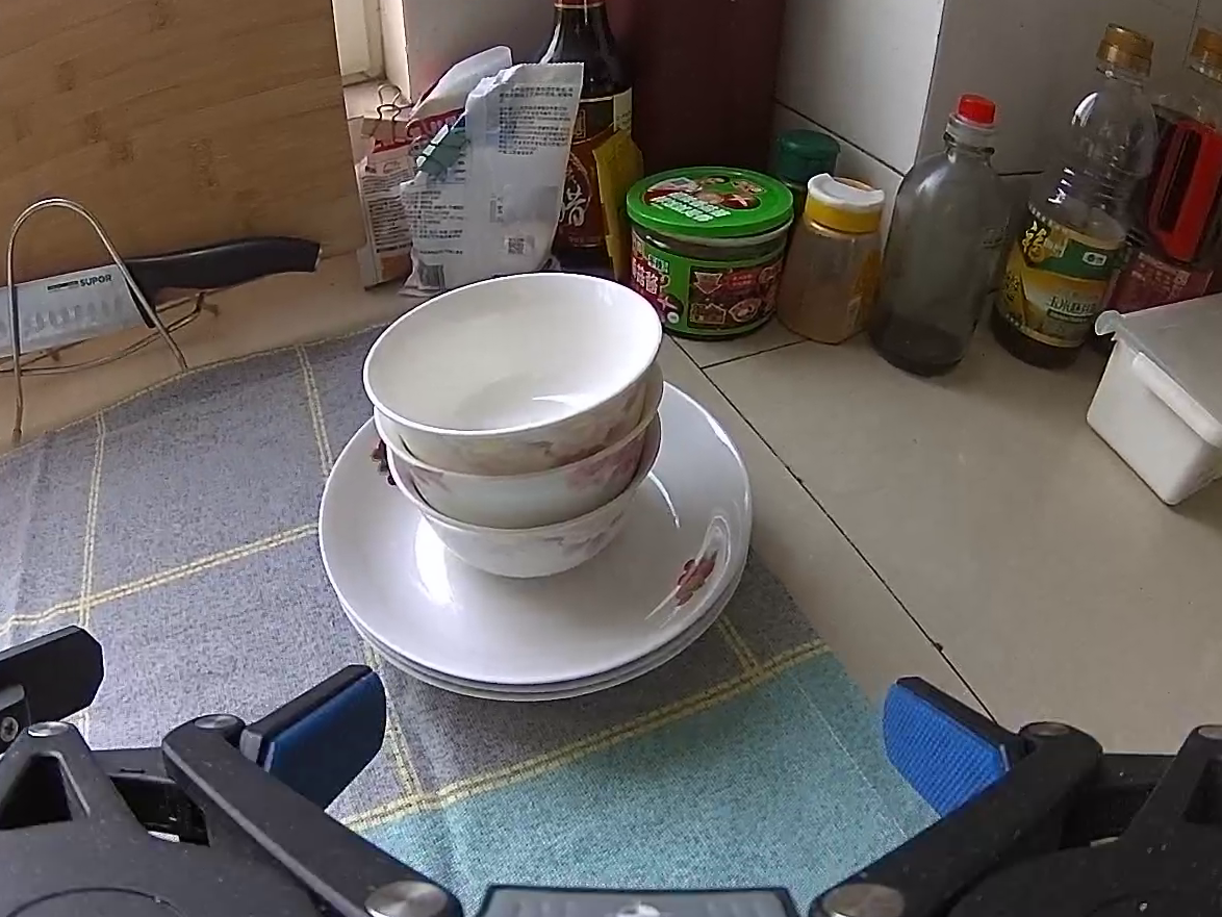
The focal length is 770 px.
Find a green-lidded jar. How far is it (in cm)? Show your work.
Pixel: (712, 253)
Edge pixels: (631, 252), (785, 252)
Apparent size = 785 − 631 = 154 px
True size ≈ 9.4 cm
Distance from the camera = focal length × true size ÷ apparent size = 770 × 9.4 ÷ 154 = 47.0 cm
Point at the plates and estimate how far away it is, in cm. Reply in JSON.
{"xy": [539, 606], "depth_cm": 31.2}
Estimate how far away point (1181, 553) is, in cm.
36.3
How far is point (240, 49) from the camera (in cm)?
36.8
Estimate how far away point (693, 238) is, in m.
0.42
